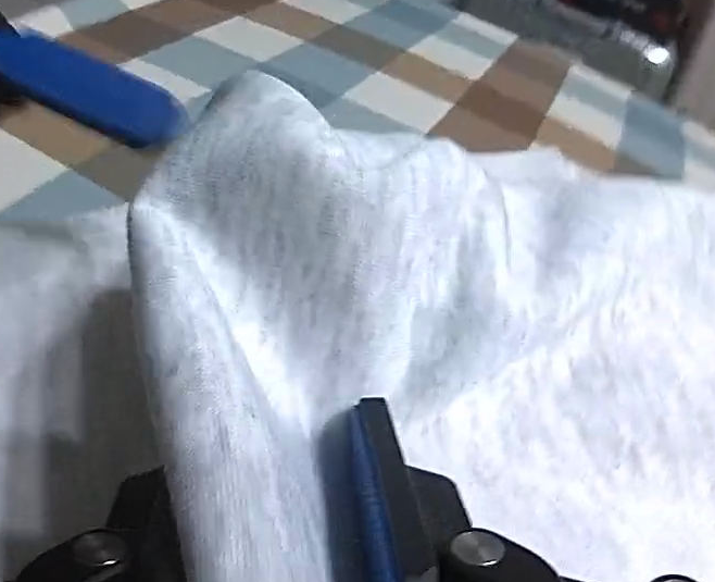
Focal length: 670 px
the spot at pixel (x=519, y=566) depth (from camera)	7.5 cm
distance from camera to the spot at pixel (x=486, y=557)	7.6 cm
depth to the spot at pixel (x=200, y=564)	7.4 cm
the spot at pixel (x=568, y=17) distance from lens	114.7 cm
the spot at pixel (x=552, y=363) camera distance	16.4 cm
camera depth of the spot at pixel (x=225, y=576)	7.2 cm
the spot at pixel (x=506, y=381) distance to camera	15.8 cm
